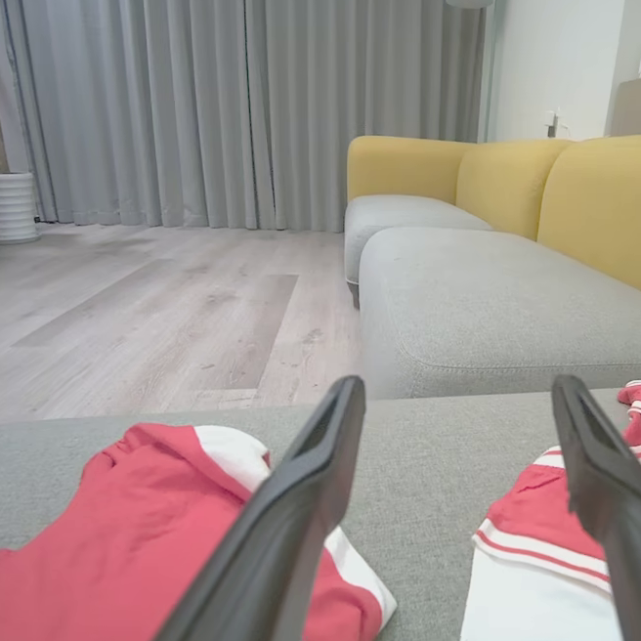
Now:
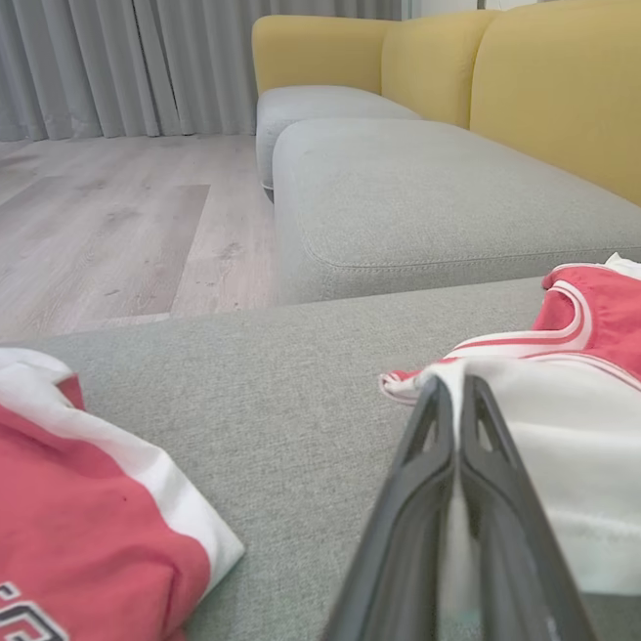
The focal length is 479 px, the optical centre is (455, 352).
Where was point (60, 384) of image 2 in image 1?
[263, 458]
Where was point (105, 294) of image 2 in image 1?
[201, 367]
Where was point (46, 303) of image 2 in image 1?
[151, 371]
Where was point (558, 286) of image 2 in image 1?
[636, 406]
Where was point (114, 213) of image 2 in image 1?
[214, 295]
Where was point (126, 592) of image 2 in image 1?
[336, 622]
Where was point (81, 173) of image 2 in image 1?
[188, 257]
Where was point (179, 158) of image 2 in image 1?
[272, 249]
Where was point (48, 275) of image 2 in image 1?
[154, 345]
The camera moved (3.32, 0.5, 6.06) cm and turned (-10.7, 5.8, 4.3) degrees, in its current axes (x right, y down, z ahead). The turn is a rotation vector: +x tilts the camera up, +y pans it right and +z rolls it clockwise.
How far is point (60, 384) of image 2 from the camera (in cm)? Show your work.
Match in image 1: (263, 458)
Lens distortion: too large to triangulate
Depth by eye ≈ 18.6 cm
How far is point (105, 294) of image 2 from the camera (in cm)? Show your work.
Match in image 1: (201, 367)
Lens distortion: too large to triangulate
Depth by eye ≈ 113.6 cm
